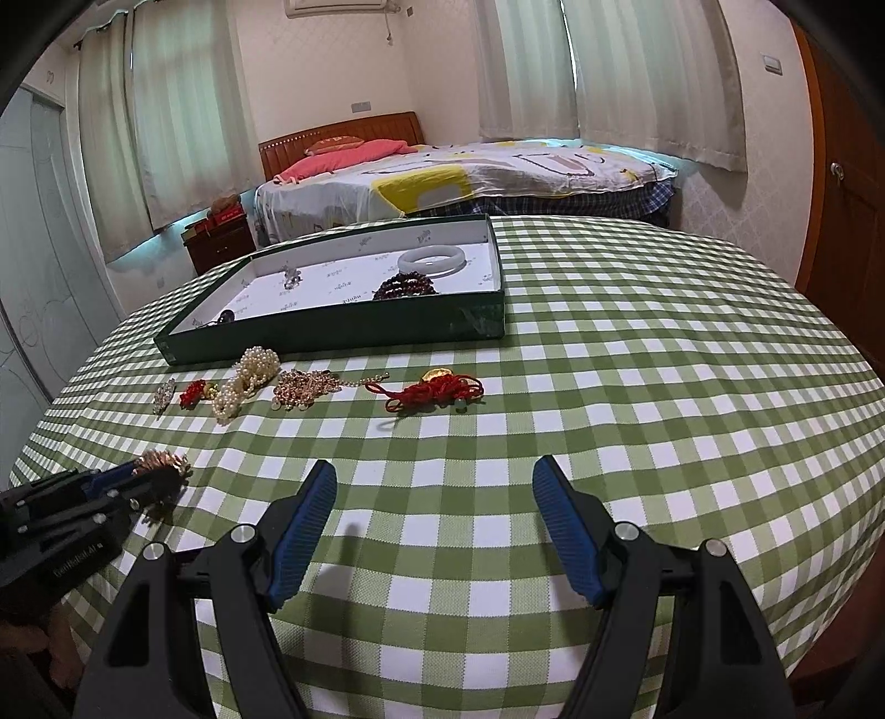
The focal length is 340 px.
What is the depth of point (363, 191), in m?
0.585
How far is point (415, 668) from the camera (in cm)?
8.2
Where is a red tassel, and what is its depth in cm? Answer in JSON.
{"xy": [449, 387], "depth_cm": 18.0}
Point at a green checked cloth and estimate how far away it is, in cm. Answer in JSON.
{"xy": [690, 390], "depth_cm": 15.9}
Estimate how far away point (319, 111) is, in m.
1.936
